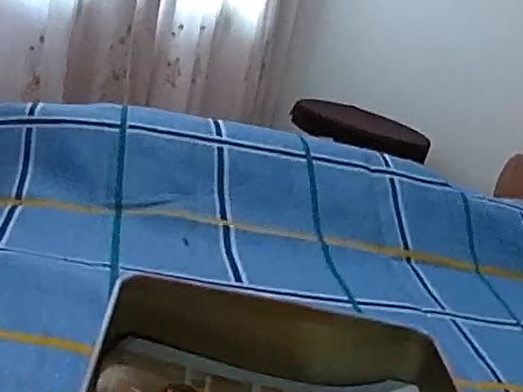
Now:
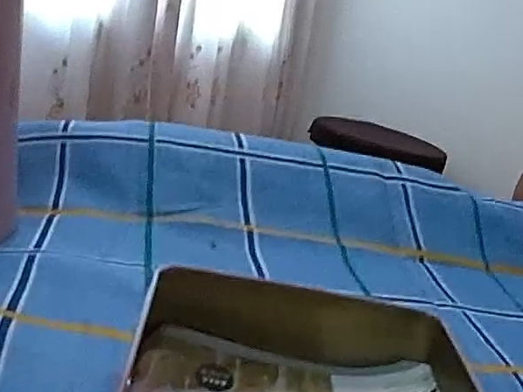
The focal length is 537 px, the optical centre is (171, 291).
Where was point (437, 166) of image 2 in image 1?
[420, 155]
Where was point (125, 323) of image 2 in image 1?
[85, 334]
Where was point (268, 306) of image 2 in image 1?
[243, 321]
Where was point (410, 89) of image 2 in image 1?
[395, 74]
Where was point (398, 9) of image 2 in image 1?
out of view
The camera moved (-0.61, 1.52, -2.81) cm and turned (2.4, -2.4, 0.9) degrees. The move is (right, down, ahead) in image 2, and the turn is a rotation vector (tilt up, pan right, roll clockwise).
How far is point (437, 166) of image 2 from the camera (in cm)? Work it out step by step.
Same point in image 1: (420, 155)
Lens distortion: too large to triangulate
Estimated depth ≈ 194.4 cm
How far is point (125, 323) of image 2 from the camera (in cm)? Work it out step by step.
Same point in image 1: (85, 334)
Lens distortion: small
Without the rotation = (85, 334) rotated by (-2.4, 2.4, -0.9) degrees = (108, 358)
Disparity in y = 358 - 323 = 35 px
Pixels from centre = 358 - 291 = 67 px
Depth = (focal length * move down - pixels from centre * move ahead) / disparity = (537 * 1.52 - 67 * (-2.81)) / 35 = (816.24 - (-188.27)) / 35 = 1004.51 / 35 = 28.7 cm
